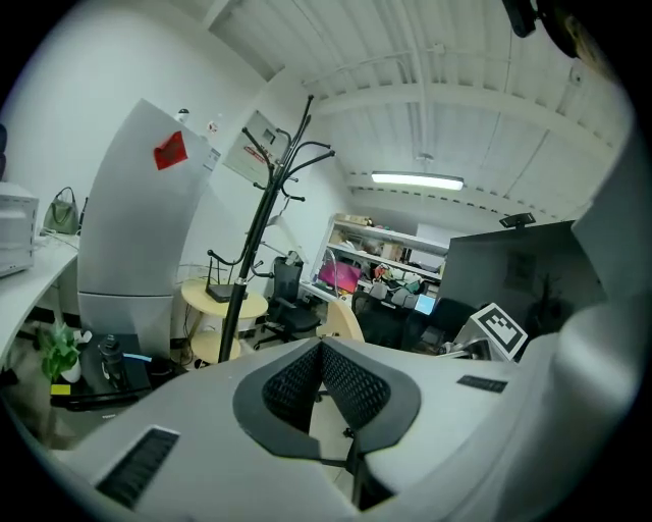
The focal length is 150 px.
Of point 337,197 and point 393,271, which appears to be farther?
point 337,197

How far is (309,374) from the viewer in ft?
0.281

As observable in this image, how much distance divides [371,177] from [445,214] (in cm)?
157.3

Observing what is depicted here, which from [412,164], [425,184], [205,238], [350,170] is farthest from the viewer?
[350,170]

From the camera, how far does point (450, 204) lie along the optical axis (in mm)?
2323

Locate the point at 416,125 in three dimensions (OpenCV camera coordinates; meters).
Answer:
(1.076, -1.510, 1.299)

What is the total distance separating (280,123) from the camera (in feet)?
3.883

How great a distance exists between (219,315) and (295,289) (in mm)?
1292

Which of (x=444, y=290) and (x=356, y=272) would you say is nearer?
(x=444, y=290)

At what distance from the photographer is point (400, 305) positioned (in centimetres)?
74.9

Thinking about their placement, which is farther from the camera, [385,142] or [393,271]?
[385,142]

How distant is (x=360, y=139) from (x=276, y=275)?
2194mm

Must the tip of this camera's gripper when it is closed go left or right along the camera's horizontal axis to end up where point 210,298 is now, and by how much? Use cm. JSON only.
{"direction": "left", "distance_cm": 68.5}

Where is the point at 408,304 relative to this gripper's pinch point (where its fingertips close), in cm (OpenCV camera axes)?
(45.4, 20.9, 64.6)

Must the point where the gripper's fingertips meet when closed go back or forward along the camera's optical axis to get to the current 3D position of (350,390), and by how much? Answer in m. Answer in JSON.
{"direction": "back", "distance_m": 0.040}

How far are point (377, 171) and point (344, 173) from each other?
1.041 meters

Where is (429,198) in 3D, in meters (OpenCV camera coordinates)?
(2.058, -1.124, 2.537)

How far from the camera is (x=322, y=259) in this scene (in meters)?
2.679

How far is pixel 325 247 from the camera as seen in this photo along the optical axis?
2.686 meters

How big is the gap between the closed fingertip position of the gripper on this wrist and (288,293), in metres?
1.815

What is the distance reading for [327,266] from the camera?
2.344 m

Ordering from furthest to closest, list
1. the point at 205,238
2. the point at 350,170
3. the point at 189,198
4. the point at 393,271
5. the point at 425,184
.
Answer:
1. the point at 350,170
2. the point at 425,184
3. the point at 205,238
4. the point at 393,271
5. the point at 189,198

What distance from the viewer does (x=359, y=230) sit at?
2.685 m

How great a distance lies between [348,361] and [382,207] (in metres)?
3.315

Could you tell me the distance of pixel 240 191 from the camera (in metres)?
1.121

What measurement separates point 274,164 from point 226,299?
4.028 ft

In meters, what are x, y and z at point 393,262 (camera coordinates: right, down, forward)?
(1.032, 0.093, 2.132)
